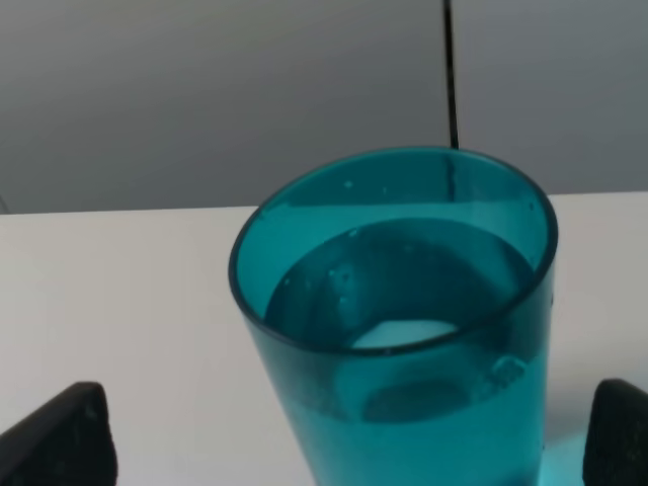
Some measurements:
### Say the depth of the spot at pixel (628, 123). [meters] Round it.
0.40m

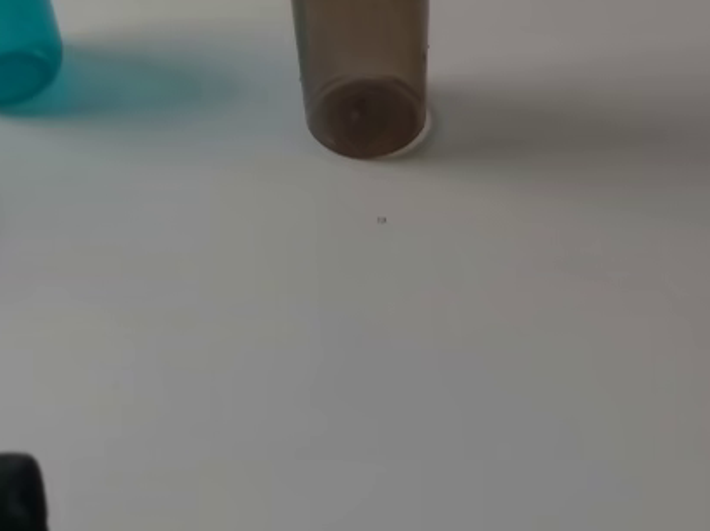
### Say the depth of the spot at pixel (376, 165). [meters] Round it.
0.50m

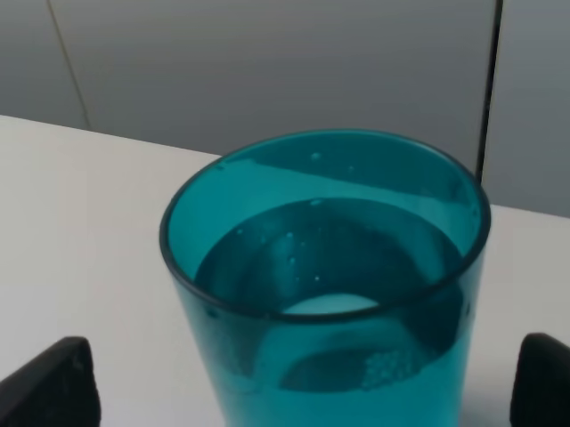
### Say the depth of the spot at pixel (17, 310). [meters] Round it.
0.23m

